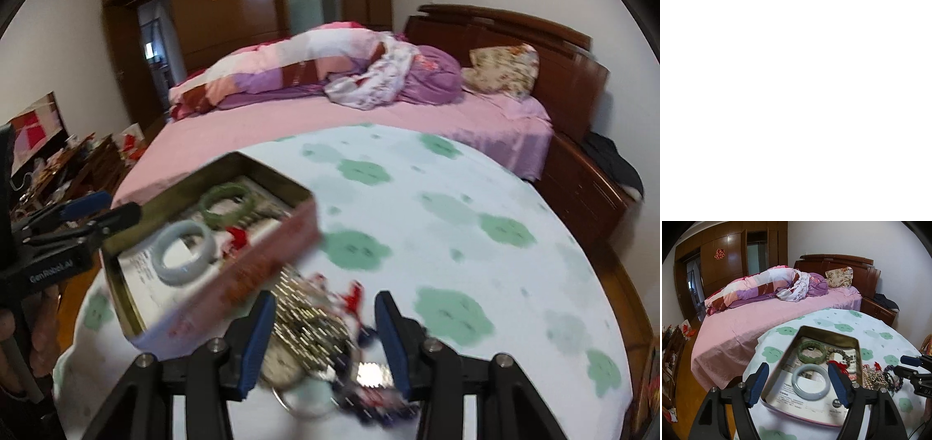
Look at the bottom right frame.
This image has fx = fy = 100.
Work out how far the open metal tin seen at x=830, y=333 is from the camera's viewpoint. Answer in millimeters. Return JSON.
=> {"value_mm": 244}
Please report the distance between the lens and the wooden nightstand seen at x=879, y=310. Answer in millimeters. Return JSON.
=> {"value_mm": 986}
the depth at the spot at x=812, y=344, in millimeters? Return JSON.
=> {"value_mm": 256}
does the camera sit more than 1000 mm from the pink bed seen at x=763, y=322
Return JSON.
=> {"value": false}
If you measured straight from the open metal tin seen at x=830, y=333 to the pink bed seen at x=763, y=322 with a ruler, what would you get, in millimeters? Return JSON.
=> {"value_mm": 507}
